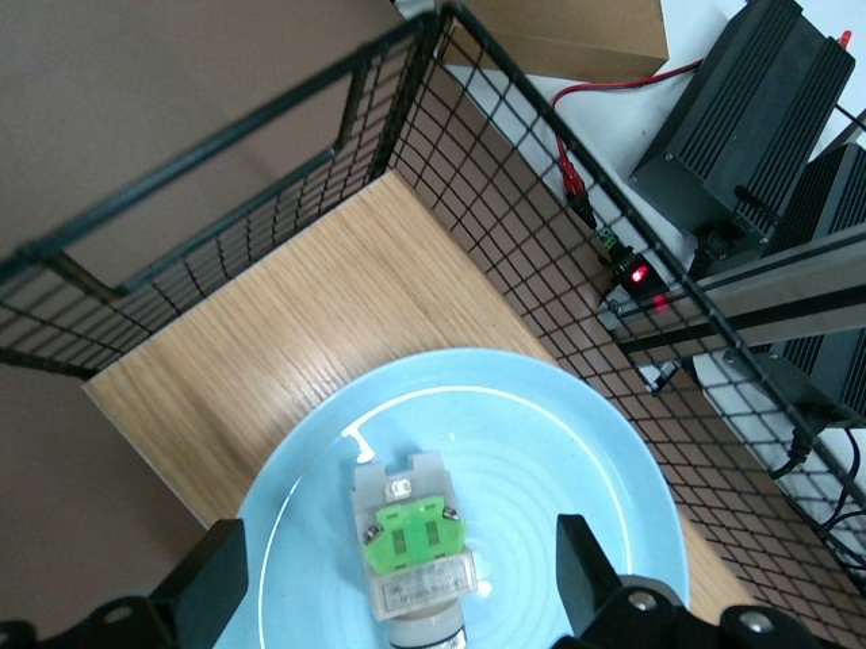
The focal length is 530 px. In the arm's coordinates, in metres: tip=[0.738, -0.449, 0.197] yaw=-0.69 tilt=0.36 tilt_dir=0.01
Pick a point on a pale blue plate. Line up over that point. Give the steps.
Pale blue plate: at (533, 446)
Spot straight below the gripper: (394, 518)
Offset right in the picture ≈ 0.066 m
Offset up in the picture ≈ 0.019 m
Picture right, in the arm's axes = (cos(yaw), sin(yaw)) = (cos(-0.69), sin(-0.69)) = (0.771, -0.637)
Picture up, in the arm's axes = (-sin(yaw), cos(yaw)) = (0.637, 0.771)
Move = offset right × picture right + offset up × picture up = 0.066 × (0.771, -0.637) + 0.019 × (0.637, 0.771) = (0.063, -0.027) m
Target = tip + move = (0.738, -0.449) + (0.063, -0.027) = (0.801, -0.476) m
Distance to move = √(0.063² + (-0.027)²) = 0.069 m
Lined up already (within 0.02 m)? 0.069 ≥ 0.02, so no
